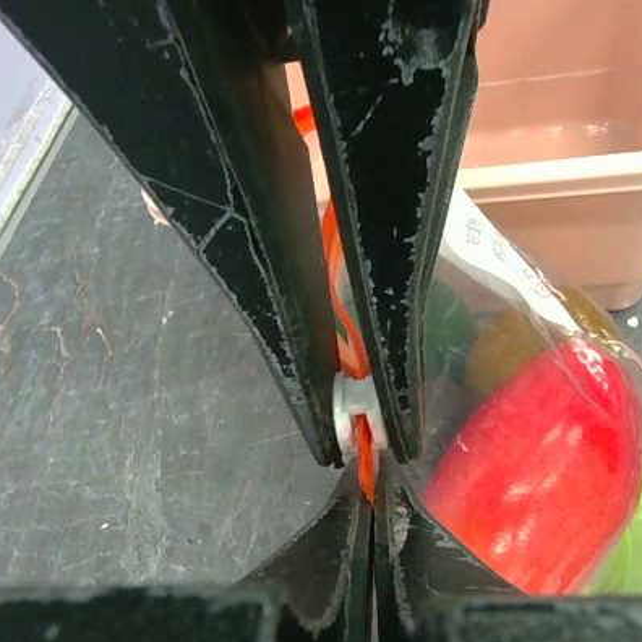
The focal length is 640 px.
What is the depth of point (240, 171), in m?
0.077
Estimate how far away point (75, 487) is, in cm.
44.0
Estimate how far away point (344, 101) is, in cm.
7.1
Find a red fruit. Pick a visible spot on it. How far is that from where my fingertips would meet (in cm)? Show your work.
Where the fingertips would meet: at (374, 470), depth ≈ 14.9 cm
Red fruit: at (534, 485), depth ≈ 19.9 cm
Ahead = object depth - fingertip depth = 19.9 - 14.9 = 5.0 cm
Right of the fingertips ≈ 4.9 cm
Down from the fingertips ≈ 1.1 cm
Total distance = √(ahead² + right² + down²) = √(5.0² + 4.9² + 1.1²) = 7.1 cm
